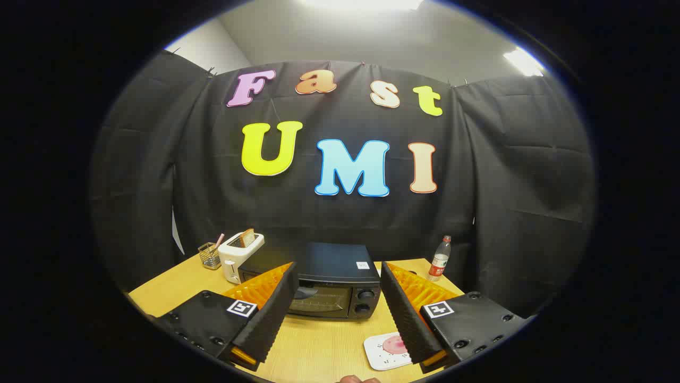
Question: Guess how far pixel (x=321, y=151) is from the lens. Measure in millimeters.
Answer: 770 mm

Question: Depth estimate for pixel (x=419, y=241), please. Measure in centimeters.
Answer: 83.0 cm

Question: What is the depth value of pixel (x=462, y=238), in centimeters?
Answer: 78.2 cm

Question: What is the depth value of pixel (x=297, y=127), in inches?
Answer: 29.7 in

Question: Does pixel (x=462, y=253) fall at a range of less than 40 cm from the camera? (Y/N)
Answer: N

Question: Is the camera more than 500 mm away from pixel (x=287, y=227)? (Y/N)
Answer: Y

